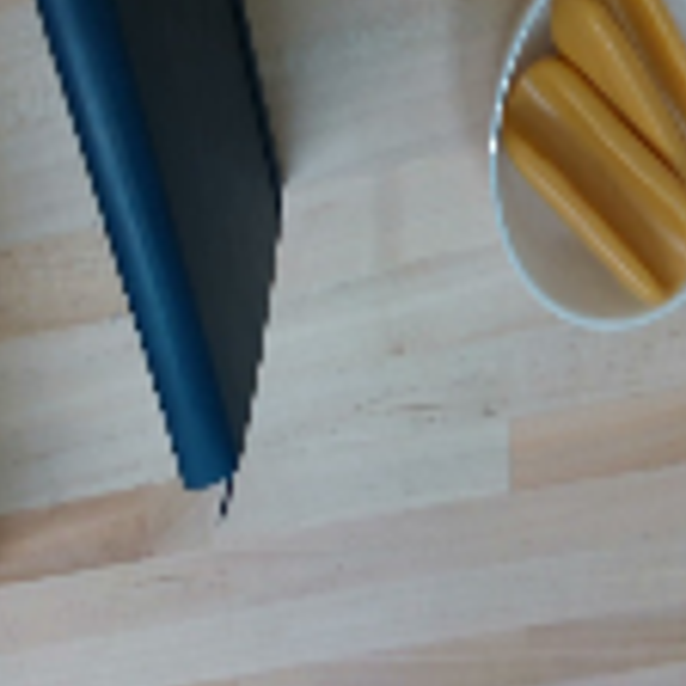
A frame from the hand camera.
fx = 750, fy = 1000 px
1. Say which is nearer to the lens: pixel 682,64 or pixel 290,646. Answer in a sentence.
Comparing how far pixel 682,64 and pixel 290,646 are from the camera, the nearer is pixel 682,64.
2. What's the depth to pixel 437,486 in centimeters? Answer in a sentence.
Along the camera's viewing axis, pixel 437,486 is 40.9 cm out.
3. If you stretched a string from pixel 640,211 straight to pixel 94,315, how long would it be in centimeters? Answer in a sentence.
In the real scene, pixel 640,211 and pixel 94,315 are separated by 24.8 cm, point to point.
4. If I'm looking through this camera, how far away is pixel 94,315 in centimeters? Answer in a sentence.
Pixel 94,315 sits 36.3 cm from the camera.
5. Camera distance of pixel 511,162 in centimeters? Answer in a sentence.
Pixel 511,162 is at a depth of 32.1 cm.
